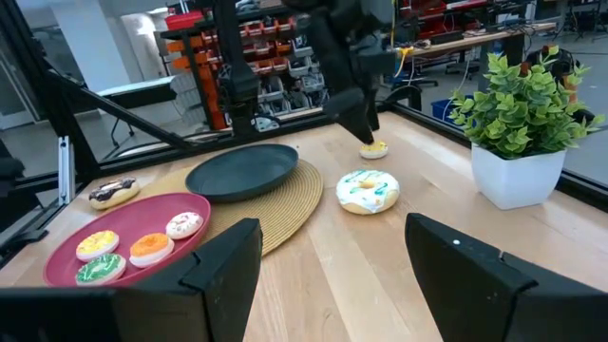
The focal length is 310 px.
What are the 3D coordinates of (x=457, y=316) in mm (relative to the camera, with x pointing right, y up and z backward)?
(38, -36, -77)

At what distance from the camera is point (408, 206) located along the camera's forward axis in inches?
15.29

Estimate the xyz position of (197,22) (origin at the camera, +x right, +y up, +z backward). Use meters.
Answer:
(-0.883, 1.223, -2.493)

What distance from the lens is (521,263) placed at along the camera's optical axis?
6.8 cm

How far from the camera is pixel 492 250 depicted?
0.076 metres

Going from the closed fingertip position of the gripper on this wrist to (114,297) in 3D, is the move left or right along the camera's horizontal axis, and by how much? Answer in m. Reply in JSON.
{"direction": "left", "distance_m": 0.032}

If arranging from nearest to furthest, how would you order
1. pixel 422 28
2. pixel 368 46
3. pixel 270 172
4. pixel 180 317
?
pixel 180 317, pixel 368 46, pixel 270 172, pixel 422 28

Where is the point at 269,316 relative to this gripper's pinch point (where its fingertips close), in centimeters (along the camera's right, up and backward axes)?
(-4.3, -10.9, -16.2)

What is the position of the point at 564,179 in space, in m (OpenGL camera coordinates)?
(0.311, -0.008, -0.365)

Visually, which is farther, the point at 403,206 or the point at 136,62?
the point at 136,62

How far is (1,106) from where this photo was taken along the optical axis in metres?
3.490

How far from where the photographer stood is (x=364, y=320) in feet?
0.835

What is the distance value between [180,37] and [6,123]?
106.72 inches

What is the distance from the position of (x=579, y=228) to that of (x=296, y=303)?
0.963ft

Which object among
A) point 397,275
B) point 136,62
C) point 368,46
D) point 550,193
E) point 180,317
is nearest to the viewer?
point 180,317

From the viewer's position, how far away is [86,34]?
155.67 inches

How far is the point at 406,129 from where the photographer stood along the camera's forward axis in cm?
63.8

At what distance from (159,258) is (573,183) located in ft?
1.604

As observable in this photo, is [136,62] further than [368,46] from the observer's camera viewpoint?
Yes

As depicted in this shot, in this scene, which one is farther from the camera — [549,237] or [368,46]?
[368,46]

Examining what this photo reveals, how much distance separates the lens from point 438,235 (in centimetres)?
8.5

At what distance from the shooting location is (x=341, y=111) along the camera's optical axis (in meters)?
0.429

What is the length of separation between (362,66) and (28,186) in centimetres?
81.6

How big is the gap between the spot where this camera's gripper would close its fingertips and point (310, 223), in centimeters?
28.2

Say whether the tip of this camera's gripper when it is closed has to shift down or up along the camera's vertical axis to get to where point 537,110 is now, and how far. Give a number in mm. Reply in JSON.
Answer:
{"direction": "up", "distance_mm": 80}

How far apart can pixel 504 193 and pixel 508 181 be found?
16 mm

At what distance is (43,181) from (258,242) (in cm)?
88.6
